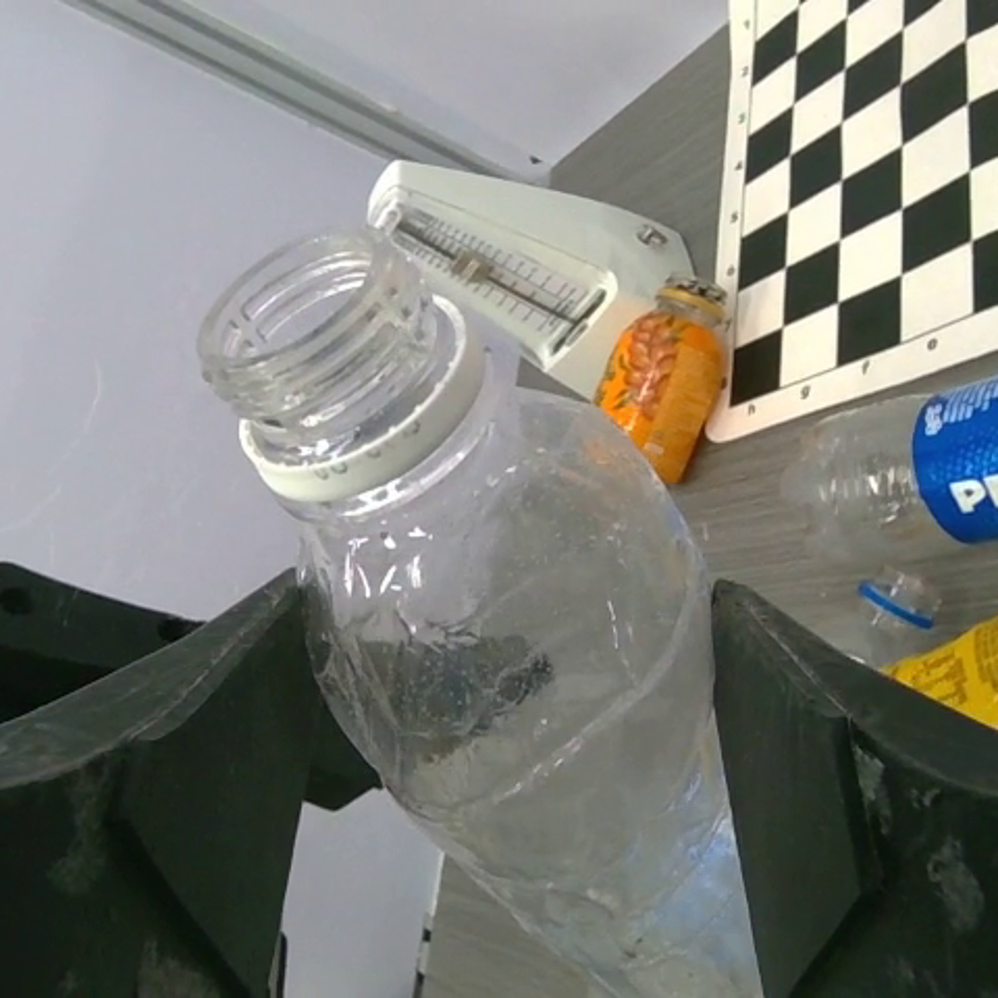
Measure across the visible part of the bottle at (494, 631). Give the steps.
Physical size ~ 6.1 cm
Edges: (325, 694), (699, 555)
Apparent size = sqrt((699 - 325)**2 + (694 - 555)**2) = 399 px
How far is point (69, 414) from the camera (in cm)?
61.6
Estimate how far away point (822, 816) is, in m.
0.089
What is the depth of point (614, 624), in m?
0.128
